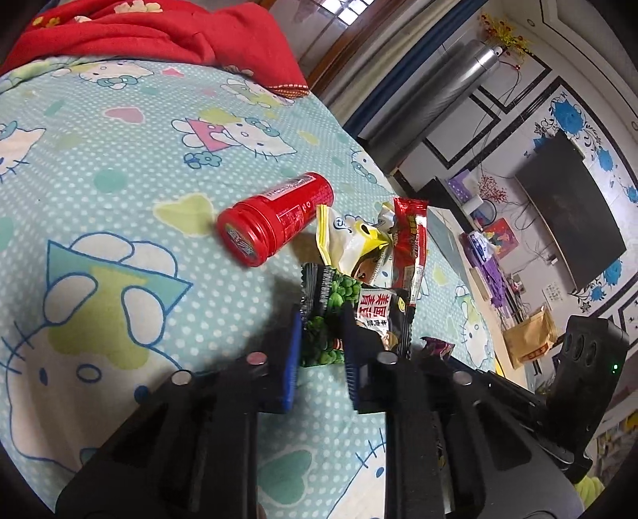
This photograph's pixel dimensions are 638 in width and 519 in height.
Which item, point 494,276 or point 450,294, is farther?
point 494,276

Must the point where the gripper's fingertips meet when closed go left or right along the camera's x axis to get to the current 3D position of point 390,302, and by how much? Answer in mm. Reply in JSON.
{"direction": "right", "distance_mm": 41}

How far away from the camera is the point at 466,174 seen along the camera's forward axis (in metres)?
1.942

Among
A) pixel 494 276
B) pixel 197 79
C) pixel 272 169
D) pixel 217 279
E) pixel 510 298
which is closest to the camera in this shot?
pixel 217 279

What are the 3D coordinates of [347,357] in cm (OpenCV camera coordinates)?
(1.0, 3.7, 8.3)

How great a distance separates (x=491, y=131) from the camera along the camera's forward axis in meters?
1.690

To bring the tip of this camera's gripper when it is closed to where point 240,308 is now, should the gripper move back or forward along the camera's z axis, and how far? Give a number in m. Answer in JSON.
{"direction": "back", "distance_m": 0.018}

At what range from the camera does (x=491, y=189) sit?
1.719m

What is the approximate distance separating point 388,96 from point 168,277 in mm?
2230

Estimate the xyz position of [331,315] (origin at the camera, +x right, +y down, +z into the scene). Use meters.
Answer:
(0.006, 0.029, 0.113)

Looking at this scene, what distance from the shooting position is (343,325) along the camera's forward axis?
0.100m

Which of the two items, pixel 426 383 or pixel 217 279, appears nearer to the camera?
pixel 426 383

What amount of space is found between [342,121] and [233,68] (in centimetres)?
179.2

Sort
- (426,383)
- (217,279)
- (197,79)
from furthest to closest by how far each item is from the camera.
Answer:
(197,79) → (217,279) → (426,383)

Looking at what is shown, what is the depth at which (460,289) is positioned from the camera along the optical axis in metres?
0.309

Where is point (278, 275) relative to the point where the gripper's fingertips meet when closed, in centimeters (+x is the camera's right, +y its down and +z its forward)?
(-2.3, -2.3, 0.8)

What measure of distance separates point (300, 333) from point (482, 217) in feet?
7.743

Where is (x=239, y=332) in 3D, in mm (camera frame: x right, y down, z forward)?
(-36, 36, 105)

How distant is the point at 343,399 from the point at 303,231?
0.372ft

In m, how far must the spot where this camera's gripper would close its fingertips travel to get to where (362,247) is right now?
0.055

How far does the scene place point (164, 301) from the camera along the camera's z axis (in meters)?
0.087

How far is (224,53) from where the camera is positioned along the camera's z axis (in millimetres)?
240

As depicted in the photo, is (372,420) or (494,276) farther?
(494,276)

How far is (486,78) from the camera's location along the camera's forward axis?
1460mm

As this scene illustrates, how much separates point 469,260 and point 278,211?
1138 millimetres

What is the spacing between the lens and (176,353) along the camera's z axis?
0.261ft

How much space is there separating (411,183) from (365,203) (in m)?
2.412
